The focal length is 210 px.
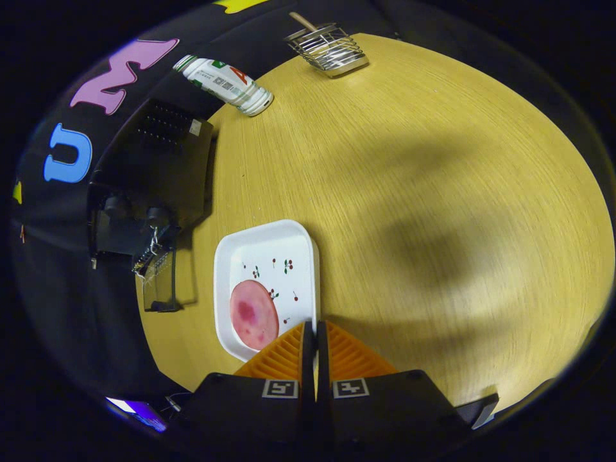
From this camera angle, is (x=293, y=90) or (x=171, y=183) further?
(x=293, y=90)

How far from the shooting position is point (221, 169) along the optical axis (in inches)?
12.54

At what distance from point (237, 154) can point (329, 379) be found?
1.118ft

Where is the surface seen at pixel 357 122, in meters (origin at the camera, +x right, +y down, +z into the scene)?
(0.050, -0.132, 0.190)

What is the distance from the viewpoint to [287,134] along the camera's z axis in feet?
0.81

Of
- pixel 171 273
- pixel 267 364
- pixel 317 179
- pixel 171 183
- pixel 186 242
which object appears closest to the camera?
pixel 267 364

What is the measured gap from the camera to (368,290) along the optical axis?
0.15 metres

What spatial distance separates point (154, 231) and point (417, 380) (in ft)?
1.23

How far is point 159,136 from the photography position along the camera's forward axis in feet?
0.76

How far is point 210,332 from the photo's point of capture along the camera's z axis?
25.1 cm

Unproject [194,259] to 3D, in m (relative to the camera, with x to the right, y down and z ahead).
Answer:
(-0.187, 0.051, 0.306)

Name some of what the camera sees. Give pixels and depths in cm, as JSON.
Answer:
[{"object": "plate", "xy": [287, 247], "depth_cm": 19.0}]

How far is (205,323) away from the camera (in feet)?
0.86

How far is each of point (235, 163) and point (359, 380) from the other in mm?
330

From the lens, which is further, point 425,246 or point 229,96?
point 229,96

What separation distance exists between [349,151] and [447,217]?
0.12m

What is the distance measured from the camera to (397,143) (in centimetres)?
16.1

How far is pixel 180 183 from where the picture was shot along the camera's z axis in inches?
10.03
